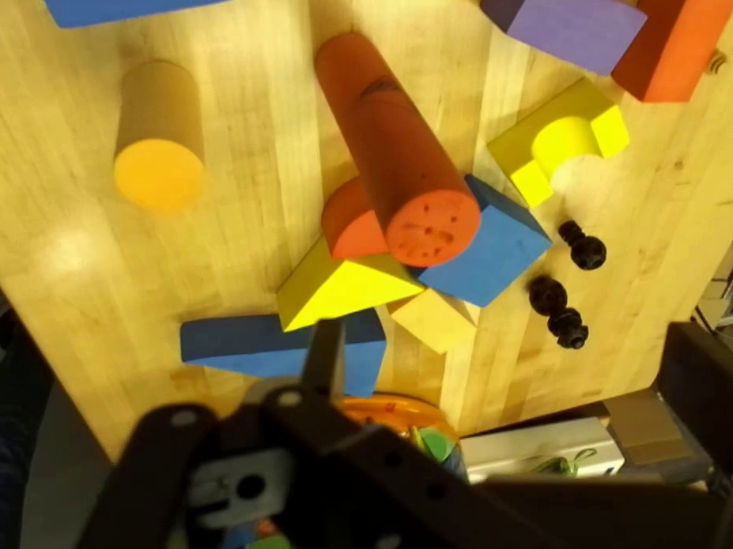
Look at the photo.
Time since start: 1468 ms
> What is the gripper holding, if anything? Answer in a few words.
Nothing visible
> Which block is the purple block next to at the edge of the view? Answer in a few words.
A red block
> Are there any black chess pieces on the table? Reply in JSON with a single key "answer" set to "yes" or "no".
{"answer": "yes"}
> Please report the distance between the lens and the wooden table at column 255, row 149. Use millimeters. No need to be exact.
346mm
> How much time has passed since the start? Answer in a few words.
1468 ms
> Camera-to-pixel column 571, row 488 range, in millimeters? No need to be exact.
91mm
> What's the distance between the yellow arch block at column 524, row 133 and the tall red cylinder at column 398, row 149, in millimeters? No need to be exact.
178mm
> Is the distance from the camera to the tall red cylinder at column 398, row 149 greater than the distance to pixel column 270, row 163? (yes/no)
no
